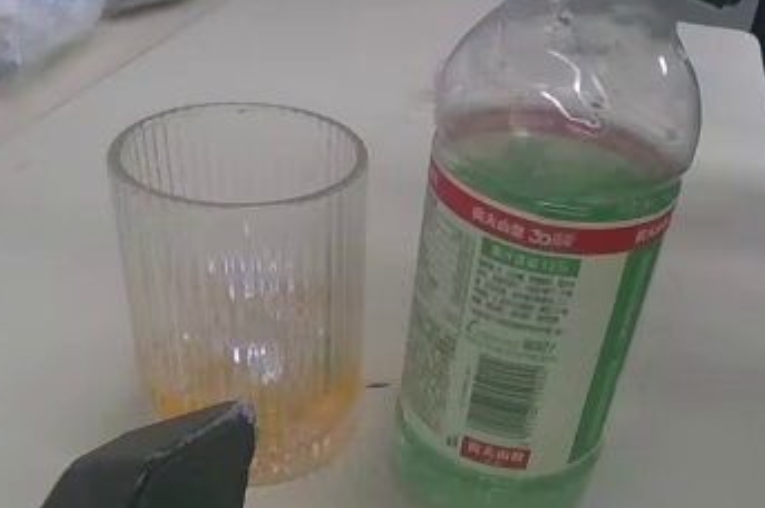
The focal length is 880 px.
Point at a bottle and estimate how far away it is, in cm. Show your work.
Location: (569, 99)
Edges: (434, 151), (679, 181)
Size in pixels = sqrt((679 - 434)^2 + (181 - 151)^2) = 247 px
Real size ≈ 5.6 cm
Distance from the camera = focal length * real size / size in pixels = 880 * 5.6 / 247 = 20.0 cm
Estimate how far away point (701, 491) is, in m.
0.27
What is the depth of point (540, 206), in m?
0.19
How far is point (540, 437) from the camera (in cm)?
22.6
